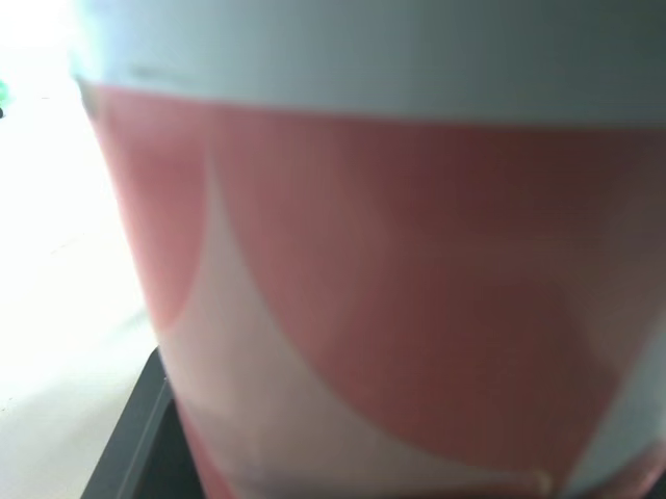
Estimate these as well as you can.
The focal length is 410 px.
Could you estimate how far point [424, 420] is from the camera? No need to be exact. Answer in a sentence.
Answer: From the viewpoint of this photo, point [424, 420] is 2 inches away.
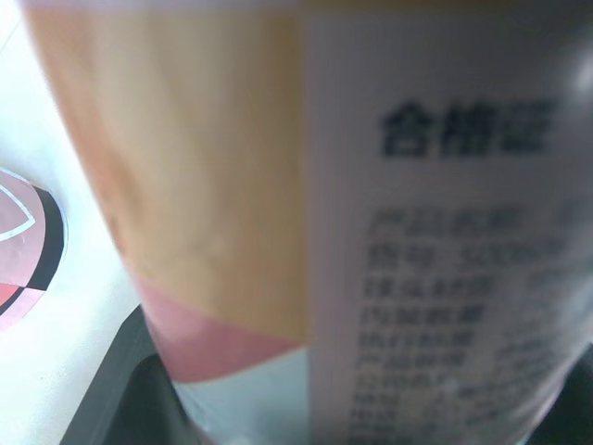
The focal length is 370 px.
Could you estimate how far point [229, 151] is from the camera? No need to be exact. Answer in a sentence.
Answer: From the viewpoint of this photo, point [229, 151] is 2 inches away.
